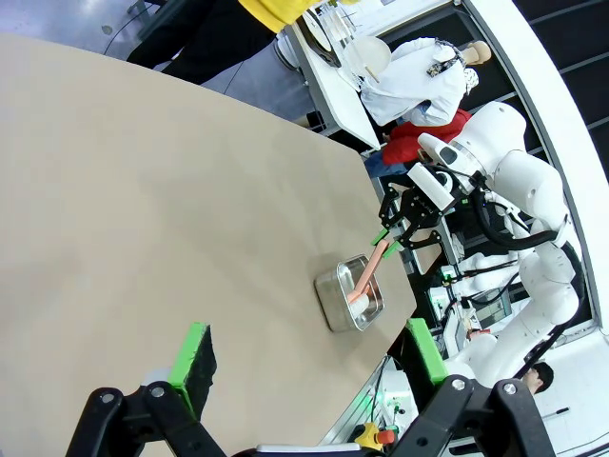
Q: What's the length of the vector from the spot at pixel (287, 356) to the table near (143, 190)?
A: 0.294 metres
Q: What's the camera depth reading for the table near (143, 190)?
A: 0.359 metres
Q: The pan near (334, 306) is how far from the camera?
A: 0.579 metres
Q: By how much does the camera's distance to the spot at pixel (287, 356) exceed its distance to the spot at pixel (143, 229)?
A: 0.128 metres
Q: What distance separates the pan near (334, 306) from the spot at pixel (358, 68)?
A: 1.404 metres
